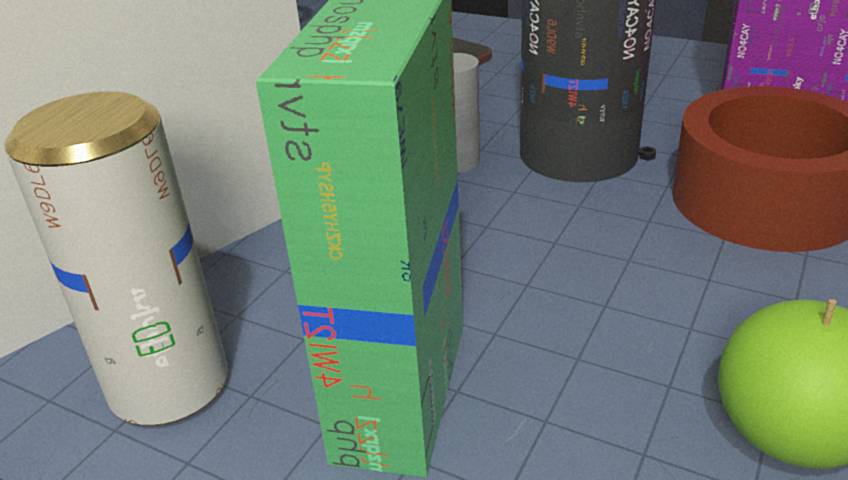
> Estimate the camera's range to the surface at x=199, y=187. Tell me briefly.
41.9 centimetres from the camera.
> I want to know how far the box @ x=372, y=220 is from the camera. Answer in a sentence.
The camera is 24.0 centimetres from the box @ x=372, y=220.
> Is the gap between the camera and the can @ x=122, y=251 smaller than 52 centimetres?
Yes.
